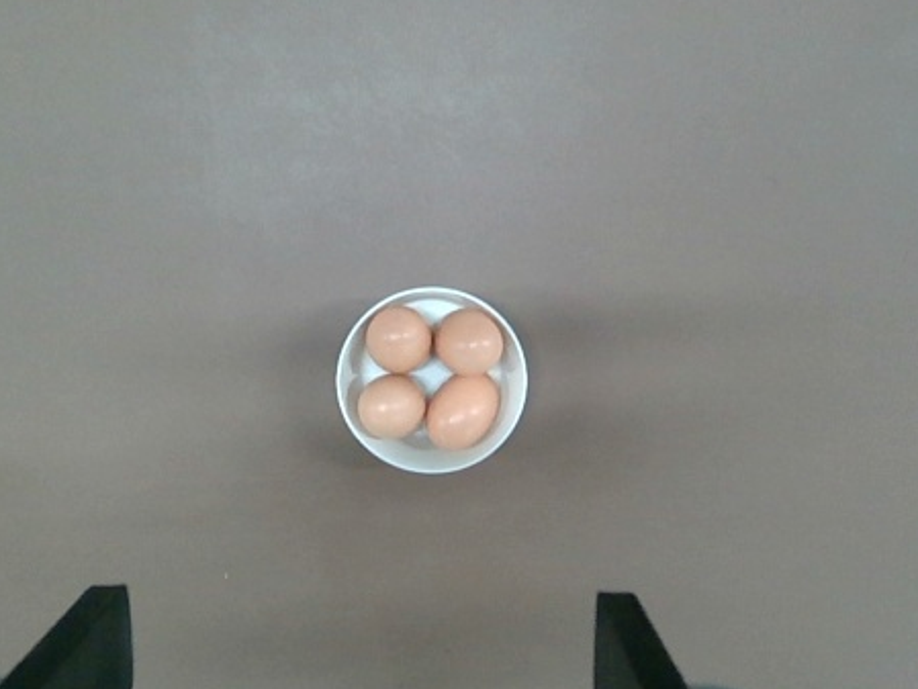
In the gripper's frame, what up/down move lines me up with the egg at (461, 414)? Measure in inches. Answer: 1.5 inches down.
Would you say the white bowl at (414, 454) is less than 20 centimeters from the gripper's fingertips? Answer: No.
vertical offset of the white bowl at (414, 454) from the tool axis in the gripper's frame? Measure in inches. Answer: 2.6 inches down.
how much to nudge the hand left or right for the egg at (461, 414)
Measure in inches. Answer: 1.5 inches right.
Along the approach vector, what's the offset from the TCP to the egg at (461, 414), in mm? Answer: 328 millimeters.
